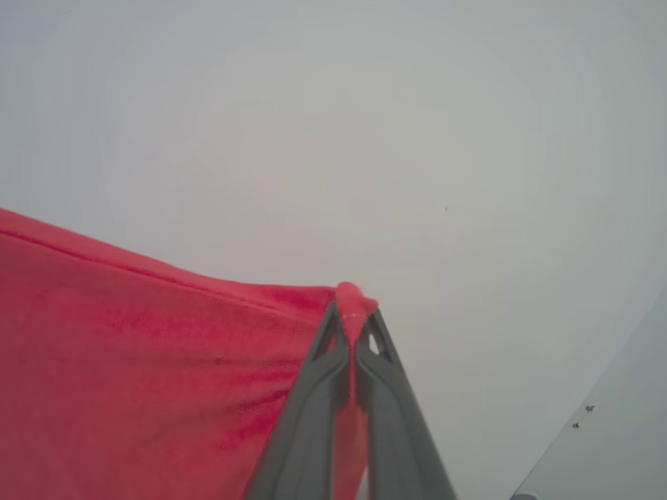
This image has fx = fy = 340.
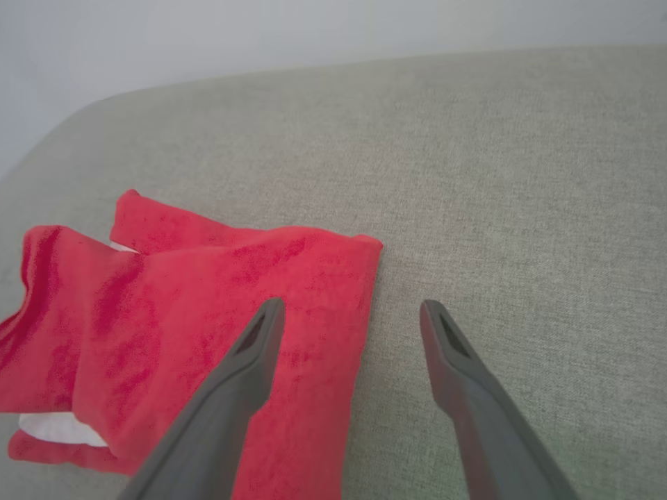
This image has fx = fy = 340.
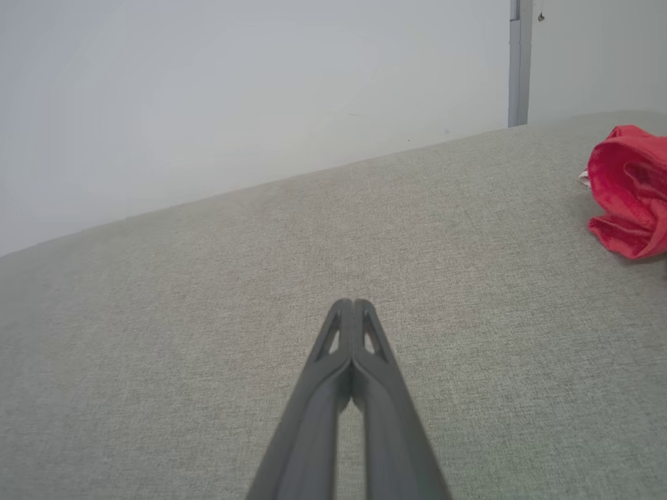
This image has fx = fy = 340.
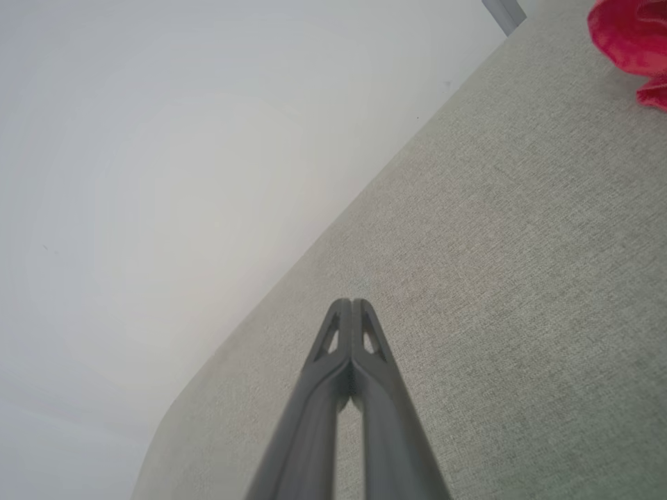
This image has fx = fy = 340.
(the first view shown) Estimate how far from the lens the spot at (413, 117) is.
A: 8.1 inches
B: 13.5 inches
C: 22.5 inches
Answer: B
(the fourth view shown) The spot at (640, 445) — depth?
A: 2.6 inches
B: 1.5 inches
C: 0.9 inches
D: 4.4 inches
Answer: D
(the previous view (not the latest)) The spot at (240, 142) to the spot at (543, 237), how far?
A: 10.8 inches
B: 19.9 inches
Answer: B
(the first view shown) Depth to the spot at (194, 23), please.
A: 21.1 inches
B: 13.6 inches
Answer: B
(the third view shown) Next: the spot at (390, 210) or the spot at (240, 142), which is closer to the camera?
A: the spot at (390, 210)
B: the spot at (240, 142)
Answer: A
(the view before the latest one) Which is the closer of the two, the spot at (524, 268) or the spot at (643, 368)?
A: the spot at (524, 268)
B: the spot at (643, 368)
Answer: B
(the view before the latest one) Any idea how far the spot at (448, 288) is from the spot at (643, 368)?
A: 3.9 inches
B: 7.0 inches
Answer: A
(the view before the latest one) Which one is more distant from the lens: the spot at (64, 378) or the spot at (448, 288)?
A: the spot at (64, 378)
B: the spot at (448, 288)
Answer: A
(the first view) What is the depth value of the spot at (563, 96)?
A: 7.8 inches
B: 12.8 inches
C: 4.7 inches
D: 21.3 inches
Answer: B
